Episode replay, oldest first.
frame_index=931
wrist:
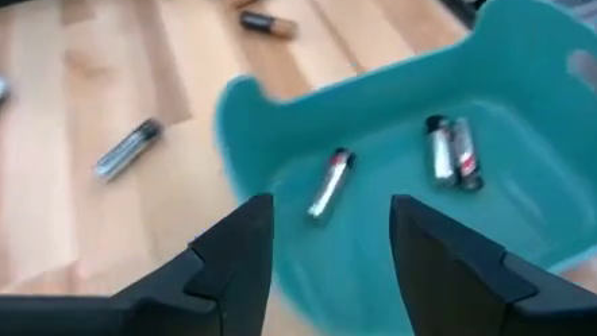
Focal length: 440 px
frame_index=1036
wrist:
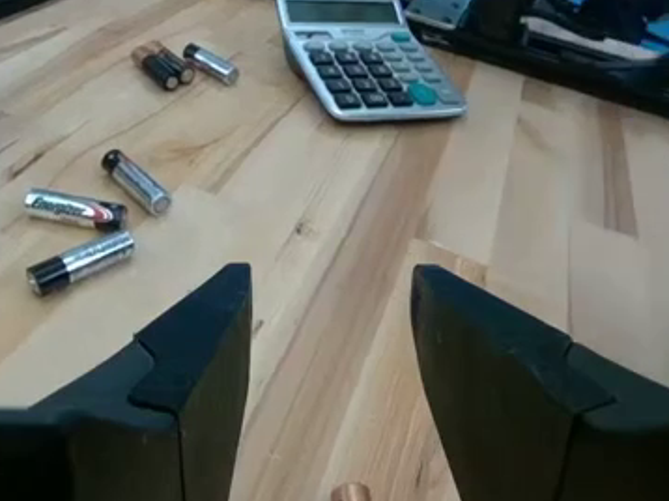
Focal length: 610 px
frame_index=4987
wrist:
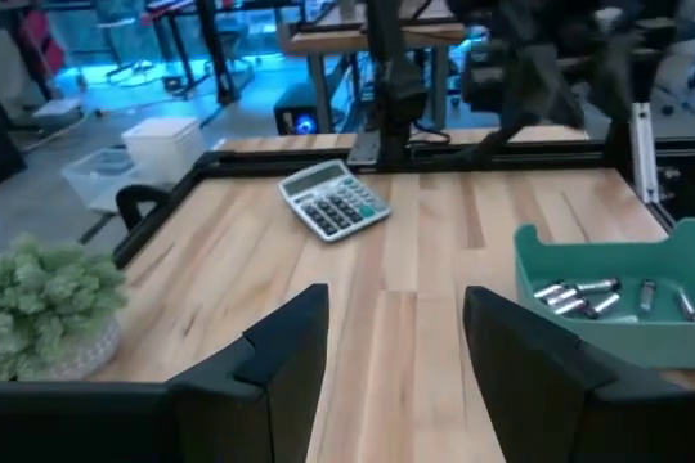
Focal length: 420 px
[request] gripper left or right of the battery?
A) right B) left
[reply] B
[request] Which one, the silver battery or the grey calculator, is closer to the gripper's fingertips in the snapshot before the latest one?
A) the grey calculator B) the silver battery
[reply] B
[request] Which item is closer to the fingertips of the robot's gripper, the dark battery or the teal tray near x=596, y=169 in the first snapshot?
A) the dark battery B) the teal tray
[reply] B
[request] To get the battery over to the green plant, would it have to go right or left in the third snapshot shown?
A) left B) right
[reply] A
